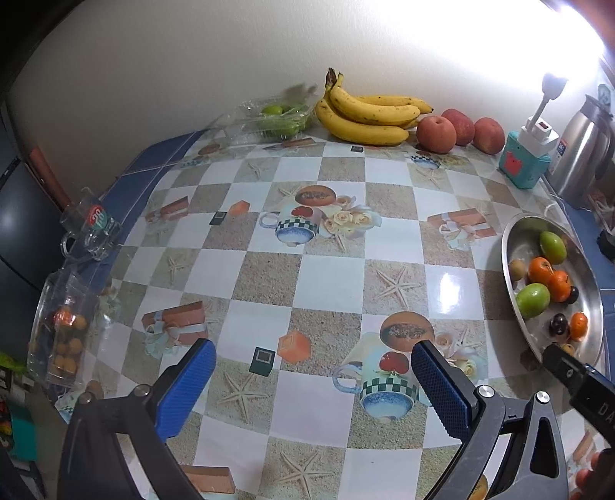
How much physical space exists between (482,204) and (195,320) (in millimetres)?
403

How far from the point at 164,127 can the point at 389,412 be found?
788mm

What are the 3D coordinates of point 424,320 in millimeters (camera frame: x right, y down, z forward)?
(107, 47, 203)

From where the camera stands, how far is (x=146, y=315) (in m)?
0.23

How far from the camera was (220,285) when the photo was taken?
0.25m

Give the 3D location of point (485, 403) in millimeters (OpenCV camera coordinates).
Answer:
(59, 45, 55)

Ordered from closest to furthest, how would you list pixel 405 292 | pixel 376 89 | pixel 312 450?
1. pixel 312 450
2. pixel 405 292
3. pixel 376 89

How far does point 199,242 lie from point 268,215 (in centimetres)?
9.8

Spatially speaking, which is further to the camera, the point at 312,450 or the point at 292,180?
the point at 292,180

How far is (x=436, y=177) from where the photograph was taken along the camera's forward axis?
0.983 feet

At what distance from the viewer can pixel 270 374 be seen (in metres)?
0.19

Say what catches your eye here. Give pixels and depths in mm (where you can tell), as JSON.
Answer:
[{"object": "clear plastic pack", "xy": [57, 331]}, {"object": "patterned tablecloth", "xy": [327, 277], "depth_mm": 238}]

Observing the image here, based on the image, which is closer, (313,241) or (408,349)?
(408,349)

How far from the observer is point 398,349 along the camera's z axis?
193 millimetres

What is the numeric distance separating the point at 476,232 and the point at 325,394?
260 mm

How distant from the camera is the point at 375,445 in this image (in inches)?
5.94

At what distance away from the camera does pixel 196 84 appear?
0.39 meters

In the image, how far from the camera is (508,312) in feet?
0.62
